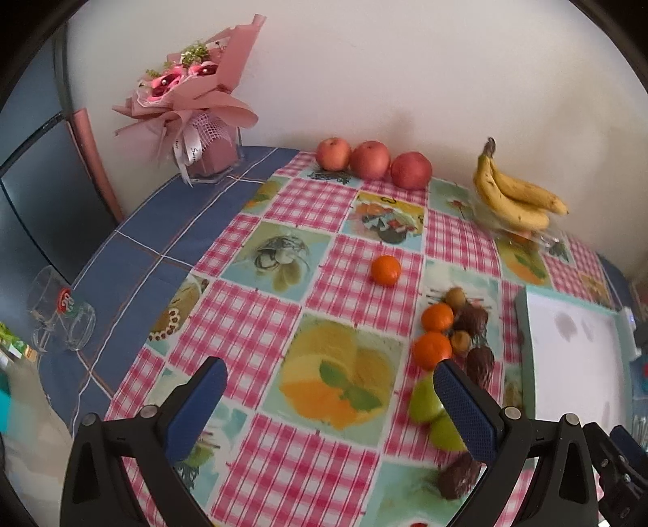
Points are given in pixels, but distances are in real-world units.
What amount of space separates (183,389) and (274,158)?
534 millimetres

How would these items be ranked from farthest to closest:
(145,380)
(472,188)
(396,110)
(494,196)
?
(396,110) > (472,188) > (494,196) > (145,380)

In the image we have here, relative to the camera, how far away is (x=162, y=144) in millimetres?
319

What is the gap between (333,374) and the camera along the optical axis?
231 millimetres

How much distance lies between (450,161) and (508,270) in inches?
10.28

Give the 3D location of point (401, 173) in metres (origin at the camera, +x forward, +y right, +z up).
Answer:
(0.395, 0.129, 0.198)

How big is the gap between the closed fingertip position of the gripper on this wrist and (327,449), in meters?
0.124

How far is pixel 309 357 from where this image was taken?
241mm

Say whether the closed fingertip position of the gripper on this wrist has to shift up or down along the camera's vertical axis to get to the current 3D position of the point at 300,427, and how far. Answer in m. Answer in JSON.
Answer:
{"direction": "down", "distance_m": 0.094}

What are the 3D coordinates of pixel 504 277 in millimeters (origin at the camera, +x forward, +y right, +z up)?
(292, 252, 12)

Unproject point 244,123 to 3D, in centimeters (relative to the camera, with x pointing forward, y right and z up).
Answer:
(30.4, -12.8, 24.6)

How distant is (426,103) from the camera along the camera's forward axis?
0.351 m

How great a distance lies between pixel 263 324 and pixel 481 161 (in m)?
0.411

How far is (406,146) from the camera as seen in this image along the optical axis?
0.435 m

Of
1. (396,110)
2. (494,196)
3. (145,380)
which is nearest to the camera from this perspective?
(145,380)

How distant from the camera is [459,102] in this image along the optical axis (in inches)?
12.65

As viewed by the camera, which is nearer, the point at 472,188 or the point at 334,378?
the point at 334,378

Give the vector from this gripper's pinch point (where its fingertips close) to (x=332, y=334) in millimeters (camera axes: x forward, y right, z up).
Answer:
(126, 5, -16)

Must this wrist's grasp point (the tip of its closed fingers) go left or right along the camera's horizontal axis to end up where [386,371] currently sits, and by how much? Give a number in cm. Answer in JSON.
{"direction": "right", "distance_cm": 5.8}

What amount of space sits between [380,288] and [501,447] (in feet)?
0.814

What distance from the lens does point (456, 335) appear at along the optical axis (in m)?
0.236

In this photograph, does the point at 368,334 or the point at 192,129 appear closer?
the point at 368,334

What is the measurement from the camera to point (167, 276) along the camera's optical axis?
0.990ft

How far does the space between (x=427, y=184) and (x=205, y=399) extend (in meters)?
0.467

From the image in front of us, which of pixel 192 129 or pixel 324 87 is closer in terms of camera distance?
pixel 192 129

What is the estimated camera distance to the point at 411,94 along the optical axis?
34.9 cm

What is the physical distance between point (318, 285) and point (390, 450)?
7.70 inches
